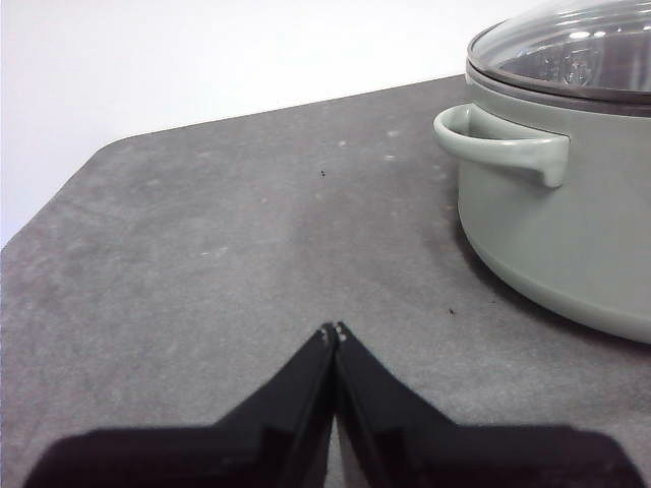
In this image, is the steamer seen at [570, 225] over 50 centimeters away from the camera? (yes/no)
No
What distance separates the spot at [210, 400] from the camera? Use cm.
27.5 centimeters
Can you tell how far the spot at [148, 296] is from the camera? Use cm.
37.4 centimeters
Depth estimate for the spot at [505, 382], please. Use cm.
25.0 centimeters
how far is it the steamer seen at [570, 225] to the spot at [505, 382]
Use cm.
9.0 centimeters
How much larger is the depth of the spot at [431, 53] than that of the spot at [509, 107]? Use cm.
51.6 centimeters
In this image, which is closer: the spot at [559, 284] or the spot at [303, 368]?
The spot at [303, 368]
